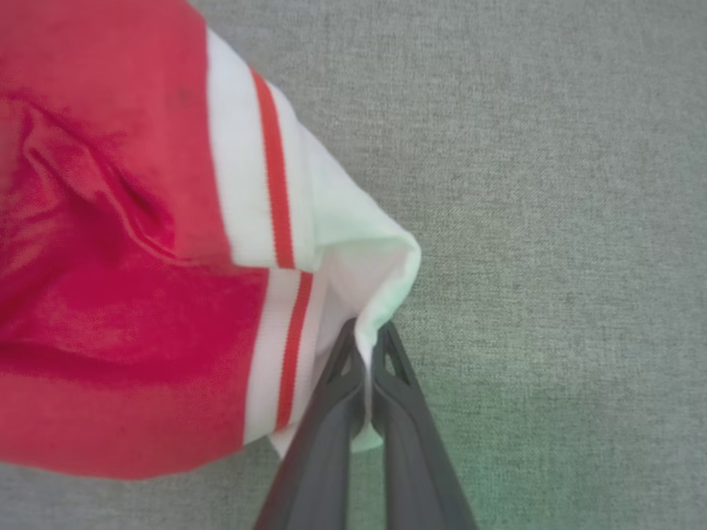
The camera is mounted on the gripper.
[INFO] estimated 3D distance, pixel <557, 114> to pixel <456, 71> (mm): 42
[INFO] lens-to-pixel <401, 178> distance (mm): 127
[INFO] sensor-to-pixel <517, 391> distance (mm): 114
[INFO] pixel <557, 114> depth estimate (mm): 138
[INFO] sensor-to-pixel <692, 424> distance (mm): 114
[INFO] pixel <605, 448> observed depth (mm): 111
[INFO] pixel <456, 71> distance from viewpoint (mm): 140
